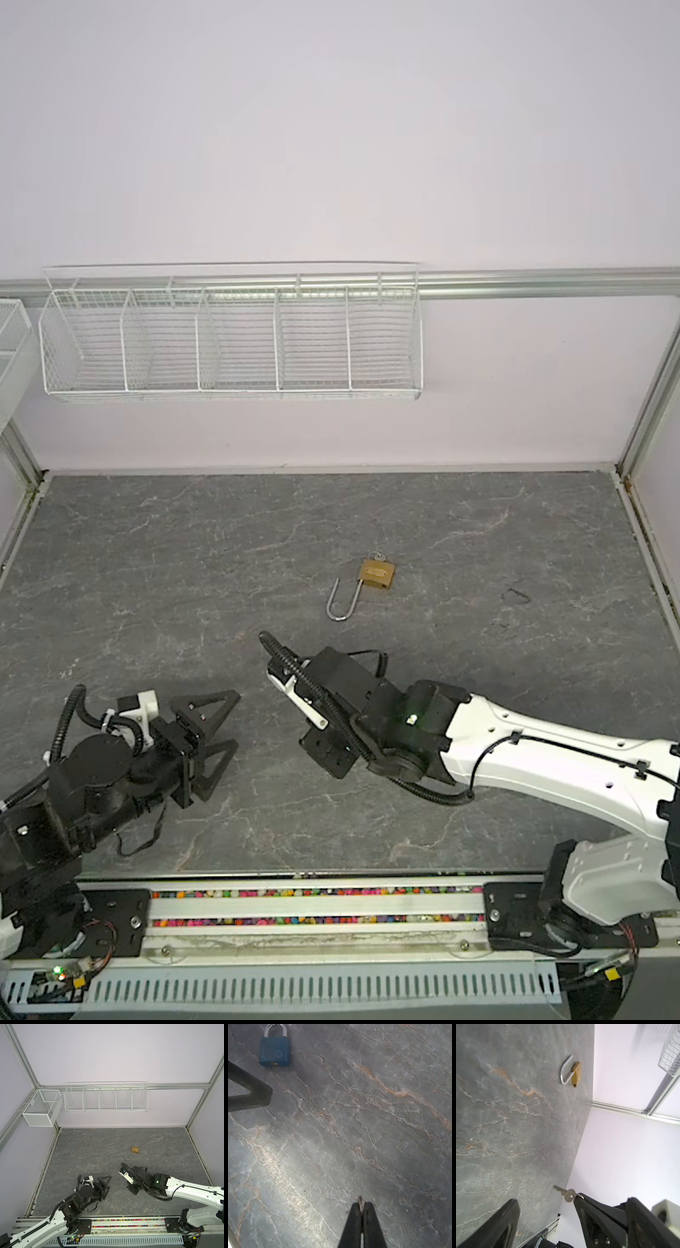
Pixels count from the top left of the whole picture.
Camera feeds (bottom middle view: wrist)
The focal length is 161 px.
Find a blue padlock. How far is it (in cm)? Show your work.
Pixel: (275, 1049)
Opposite edges: (259, 1044), (290, 1044)
Apparent span = 290 - 259 = 31 px
Real span ≈ 4.0 cm
Depth = focal length · real span / apparent span = 161 · 4.0 / 31 = 20.8 cm
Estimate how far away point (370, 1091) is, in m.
0.232
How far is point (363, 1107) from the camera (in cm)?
22.8
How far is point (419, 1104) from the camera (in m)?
0.234
